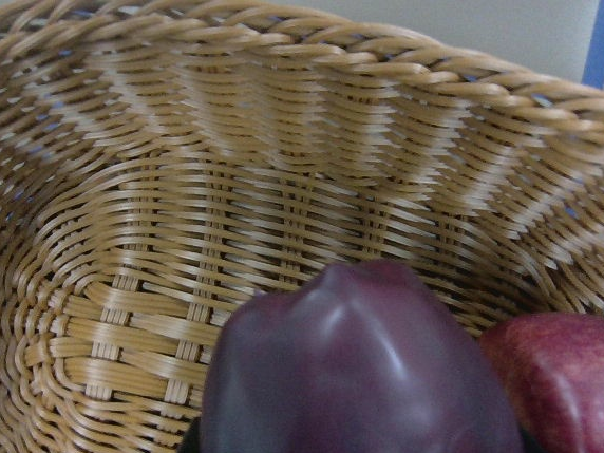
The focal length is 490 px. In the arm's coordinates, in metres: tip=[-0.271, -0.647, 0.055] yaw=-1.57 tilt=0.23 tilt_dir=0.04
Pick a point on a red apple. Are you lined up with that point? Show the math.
Red apple: pixel (572, 370)
Spot straight below the gripper: (349, 430)
Error right in the picture ≈ 0.061 m
Error up in the picture ≈ 0.020 m
Picture right, in the arm's axes = (cos(yaw), sin(yaw)) = (cos(-1.57), sin(-1.57)) = (0.001, -1.000)
Picture up, in the arm's axes = (-sin(yaw), cos(yaw)) = (1.000, 0.001)
Move = error right * picture right + error up * picture up = 0.061 * (0.001, -1.000) + 0.020 * (1.000, 0.001) = (0.020, -0.061) m
Target = tip + move = (-0.271, -0.647) + (0.020, -0.061) = (-0.251, -0.708) m
Length of the move = sqrt(0.020^2 + (-0.061)^2) = 0.064 m
Lined up (within 0.02 m)? 0.064 >= 0.02, so no
